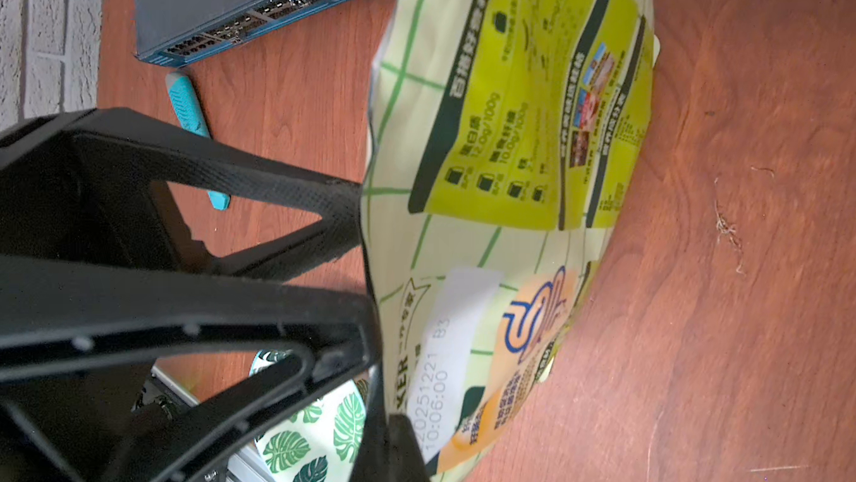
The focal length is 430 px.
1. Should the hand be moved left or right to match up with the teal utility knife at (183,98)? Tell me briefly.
Looks like left.
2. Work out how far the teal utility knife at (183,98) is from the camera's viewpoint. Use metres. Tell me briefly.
It's about 0.453 m away.
